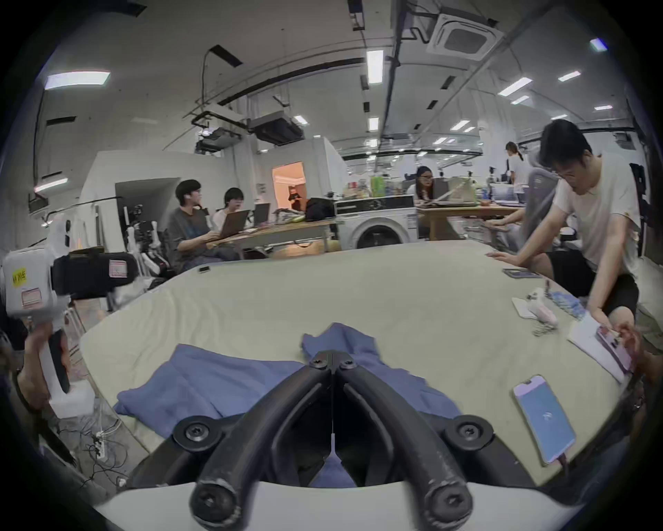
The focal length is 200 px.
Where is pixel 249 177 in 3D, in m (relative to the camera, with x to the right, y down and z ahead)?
(-2.674, -2.886, 5.660)

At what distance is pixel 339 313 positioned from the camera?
1.660 ft

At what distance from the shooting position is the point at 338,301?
571 millimetres

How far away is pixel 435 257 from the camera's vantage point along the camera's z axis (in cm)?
80.4

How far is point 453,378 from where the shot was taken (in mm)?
244

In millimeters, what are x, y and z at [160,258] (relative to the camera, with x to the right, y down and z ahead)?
(-2754, -115, 2380)

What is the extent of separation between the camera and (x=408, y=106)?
5408 mm

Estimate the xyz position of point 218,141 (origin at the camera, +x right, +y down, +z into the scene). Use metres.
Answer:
(-3.385, -3.713, 4.448)

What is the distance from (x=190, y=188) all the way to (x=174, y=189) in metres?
4.075

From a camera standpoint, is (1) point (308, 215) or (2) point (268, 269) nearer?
(2) point (268, 269)

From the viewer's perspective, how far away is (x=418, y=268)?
71.6cm

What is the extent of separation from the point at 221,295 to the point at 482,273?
39.49 inches

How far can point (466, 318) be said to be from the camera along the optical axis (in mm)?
374

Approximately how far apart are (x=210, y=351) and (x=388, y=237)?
52.79 inches

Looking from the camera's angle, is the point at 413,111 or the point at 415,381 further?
the point at 413,111

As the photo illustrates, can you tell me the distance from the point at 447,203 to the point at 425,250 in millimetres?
616

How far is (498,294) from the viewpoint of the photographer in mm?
424

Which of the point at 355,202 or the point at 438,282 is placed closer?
the point at 438,282

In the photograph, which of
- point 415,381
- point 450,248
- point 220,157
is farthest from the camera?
point 220,157

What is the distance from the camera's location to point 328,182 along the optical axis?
6.046 m

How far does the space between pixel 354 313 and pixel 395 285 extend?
0.653 ft

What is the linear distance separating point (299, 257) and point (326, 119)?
23.814 ft

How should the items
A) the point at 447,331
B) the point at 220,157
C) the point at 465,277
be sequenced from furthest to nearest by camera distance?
the point at 220,157, the point at 465,277, the point at 447,331
